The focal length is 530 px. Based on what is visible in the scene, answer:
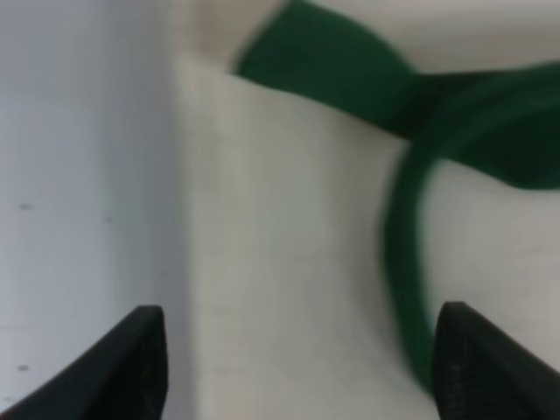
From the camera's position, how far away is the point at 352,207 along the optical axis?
238 mm

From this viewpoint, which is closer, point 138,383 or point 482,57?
point 138,383

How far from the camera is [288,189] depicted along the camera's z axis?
0.773 feet

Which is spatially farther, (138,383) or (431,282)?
(431,282)

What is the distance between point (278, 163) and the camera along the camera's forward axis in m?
0.233

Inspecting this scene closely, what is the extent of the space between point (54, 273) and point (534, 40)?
23.4 centimetres

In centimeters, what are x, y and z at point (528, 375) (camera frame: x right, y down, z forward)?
(4.1, 2.7, 8.9)

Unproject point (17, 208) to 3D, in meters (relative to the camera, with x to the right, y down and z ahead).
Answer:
(-0.122, -0.002, 0.243)

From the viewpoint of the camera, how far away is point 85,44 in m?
0.226

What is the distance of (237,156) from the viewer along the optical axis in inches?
9.18

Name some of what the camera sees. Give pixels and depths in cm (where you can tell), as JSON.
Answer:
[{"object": "green handle", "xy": [411, 236]}, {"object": "cream cloth", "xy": [289, 262], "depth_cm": 24.4}]

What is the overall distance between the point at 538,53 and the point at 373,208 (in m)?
0.092

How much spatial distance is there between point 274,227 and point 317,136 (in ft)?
0.148

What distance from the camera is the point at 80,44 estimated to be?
0.226 meters

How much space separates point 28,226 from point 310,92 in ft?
0.465

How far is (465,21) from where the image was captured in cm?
21.8

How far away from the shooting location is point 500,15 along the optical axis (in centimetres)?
21.7

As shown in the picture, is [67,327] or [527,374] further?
[67,327]
